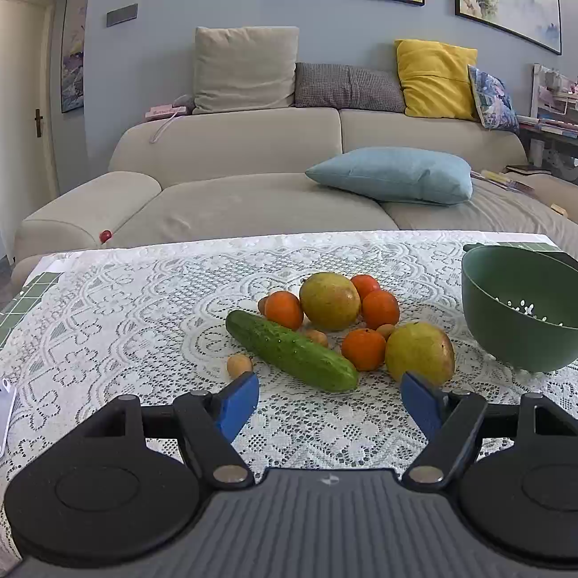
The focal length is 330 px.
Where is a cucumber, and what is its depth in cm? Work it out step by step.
Location: (281, 347)
Endpoints: (282, 370), (300, 334)
Apparent size = √((300 − 282)² + (370 − 334)²) = 40 px
Physical size ≈ 3.8 cm
Depth = focal length × physical size / apparent size = 330 × 3.8 / 40 = 31.4 cm
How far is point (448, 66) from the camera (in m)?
1.203
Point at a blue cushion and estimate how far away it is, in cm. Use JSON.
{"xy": [383, 174], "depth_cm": 82.5}
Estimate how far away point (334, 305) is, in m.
0.349
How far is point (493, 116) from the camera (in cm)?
126.7
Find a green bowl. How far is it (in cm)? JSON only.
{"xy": [544, 337], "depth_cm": 25.3}
